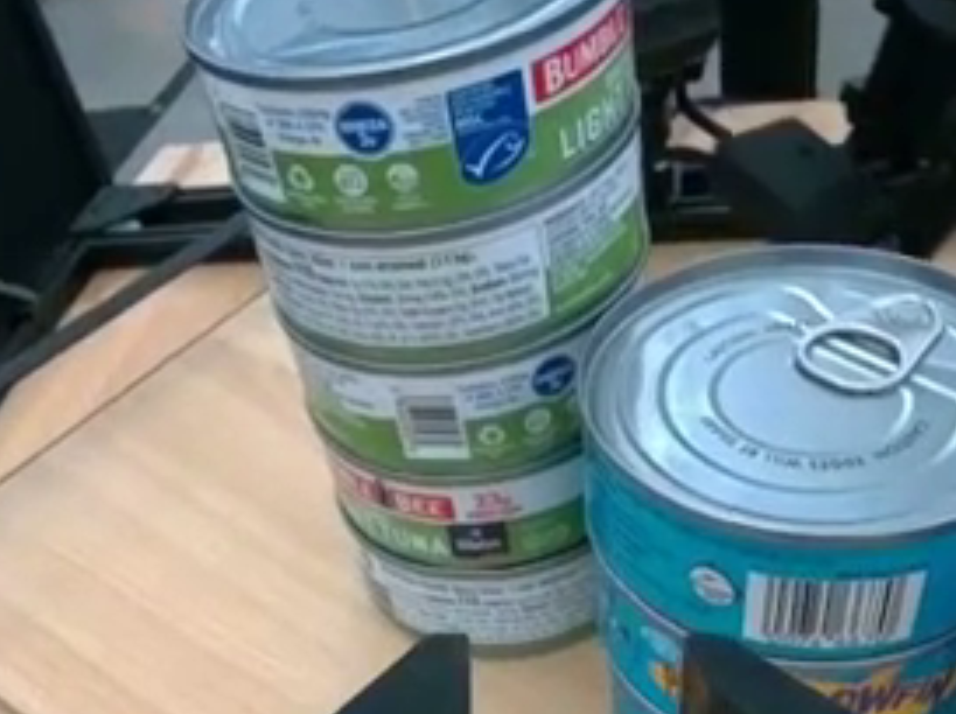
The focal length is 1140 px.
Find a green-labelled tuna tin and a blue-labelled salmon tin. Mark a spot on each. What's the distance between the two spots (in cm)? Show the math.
Green-labelled tuna tin: pixel (407, 33), depth ≈ 19.7 cm
Blue-labelled salmon tin: pixel (821, 400), depth ≈ 20.8 cm
Difference in the image plane ≈ 9.8 cm
Depth difference = 20.8 - 19.7 = 1.1 cm
Total distance = √(difference in the image plane² + depth difference²) = √(9.8² + 1.1²) = 9.9 cm
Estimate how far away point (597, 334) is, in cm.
22.5
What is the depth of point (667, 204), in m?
0.706
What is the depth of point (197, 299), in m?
0.751
